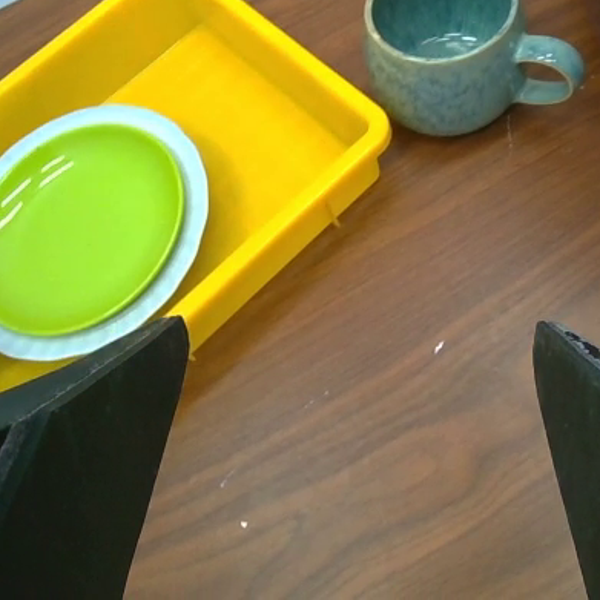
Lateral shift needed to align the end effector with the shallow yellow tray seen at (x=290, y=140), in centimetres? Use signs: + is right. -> -6.2
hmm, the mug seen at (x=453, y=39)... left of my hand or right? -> right
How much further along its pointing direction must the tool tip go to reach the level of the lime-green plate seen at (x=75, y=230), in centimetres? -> 18.3
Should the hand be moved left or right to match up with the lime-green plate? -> left
